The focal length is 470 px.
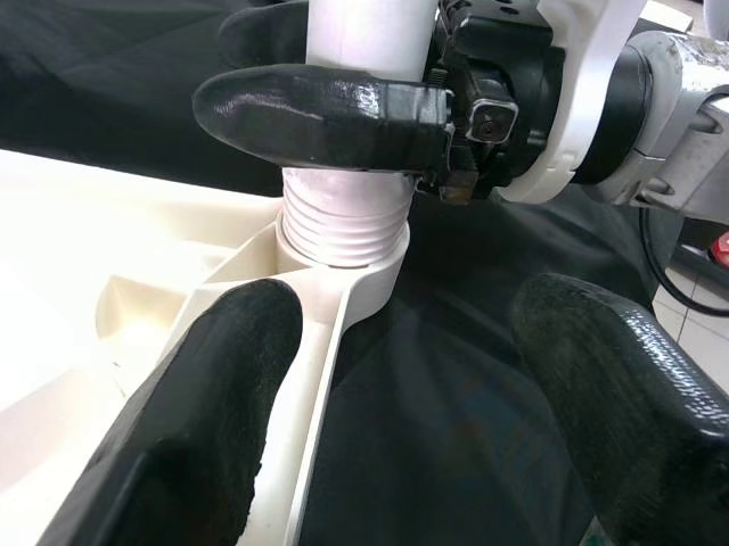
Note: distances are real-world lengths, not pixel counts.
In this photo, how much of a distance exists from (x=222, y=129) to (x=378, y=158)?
0.129ft

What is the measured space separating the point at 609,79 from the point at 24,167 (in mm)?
225

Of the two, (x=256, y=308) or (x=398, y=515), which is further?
(x=398, y=515)

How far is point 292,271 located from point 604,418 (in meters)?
0.123

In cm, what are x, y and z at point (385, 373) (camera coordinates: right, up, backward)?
(0.7, -4.1, -18.9)

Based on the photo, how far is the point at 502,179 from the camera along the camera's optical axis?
5.75 inches

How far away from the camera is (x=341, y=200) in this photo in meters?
0.155

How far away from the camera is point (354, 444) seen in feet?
0.560

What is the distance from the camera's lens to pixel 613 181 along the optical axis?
16.1 cm

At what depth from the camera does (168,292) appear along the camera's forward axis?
0.170m

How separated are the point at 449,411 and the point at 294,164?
0.116 m

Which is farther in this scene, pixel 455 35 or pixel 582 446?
pixel 455 35

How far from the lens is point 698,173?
15.0 centimetres

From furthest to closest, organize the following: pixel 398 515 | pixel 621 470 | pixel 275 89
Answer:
pixel 398 515, pixel 275 89, pixel 621 470

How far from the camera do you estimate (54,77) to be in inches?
10.04

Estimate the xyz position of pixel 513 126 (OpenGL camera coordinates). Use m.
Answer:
(0.041, 0.041, -0.130)

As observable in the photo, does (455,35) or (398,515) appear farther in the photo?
(398,515)

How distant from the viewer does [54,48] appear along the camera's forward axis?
10.64 inches

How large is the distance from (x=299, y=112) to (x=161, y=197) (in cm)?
11.4

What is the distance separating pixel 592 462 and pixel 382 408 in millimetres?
115

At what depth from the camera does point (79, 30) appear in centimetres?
28.4

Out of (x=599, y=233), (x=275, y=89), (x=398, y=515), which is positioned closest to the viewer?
(x=275, y=89)

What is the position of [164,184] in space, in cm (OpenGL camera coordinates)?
(-8.7, 3.7, -19.7)
